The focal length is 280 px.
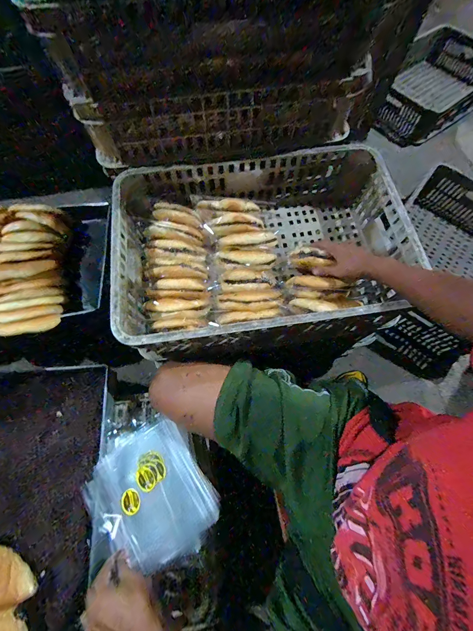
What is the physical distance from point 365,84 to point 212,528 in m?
0.904

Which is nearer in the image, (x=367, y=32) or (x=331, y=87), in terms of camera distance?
(x=367, y=32)

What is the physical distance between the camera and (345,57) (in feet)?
1.731

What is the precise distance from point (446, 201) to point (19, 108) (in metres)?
1.589

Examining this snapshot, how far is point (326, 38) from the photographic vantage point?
50.2 centimetres

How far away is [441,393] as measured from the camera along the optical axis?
818 millimetres

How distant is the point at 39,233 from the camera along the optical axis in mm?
777

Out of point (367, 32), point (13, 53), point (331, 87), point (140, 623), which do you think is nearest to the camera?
point (140, 623)

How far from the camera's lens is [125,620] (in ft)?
1.189

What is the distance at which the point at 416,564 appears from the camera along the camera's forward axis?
213 millimetres

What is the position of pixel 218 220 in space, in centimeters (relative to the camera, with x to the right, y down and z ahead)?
(-4.2, -22.5, 65.5)

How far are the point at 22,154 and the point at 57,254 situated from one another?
1.988 feet

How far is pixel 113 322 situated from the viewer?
494 mm

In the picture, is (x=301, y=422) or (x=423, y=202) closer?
(x=301, y=422)

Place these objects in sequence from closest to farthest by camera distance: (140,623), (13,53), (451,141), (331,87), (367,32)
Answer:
(140,623) → (367,32) → (331,87) → (13,53) → (451,141)

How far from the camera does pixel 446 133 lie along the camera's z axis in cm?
122.1

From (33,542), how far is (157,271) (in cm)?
53.2

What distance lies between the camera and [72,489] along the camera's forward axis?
0.539 meters

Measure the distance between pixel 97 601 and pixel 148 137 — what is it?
793 millimetres

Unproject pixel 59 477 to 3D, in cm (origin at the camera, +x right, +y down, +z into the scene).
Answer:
(-34.5, 31.6, 54.1)

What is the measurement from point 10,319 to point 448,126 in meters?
1.759

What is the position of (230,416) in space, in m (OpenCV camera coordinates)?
(-0.012, 0.182, 0.503)

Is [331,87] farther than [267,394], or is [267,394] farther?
[331,87]
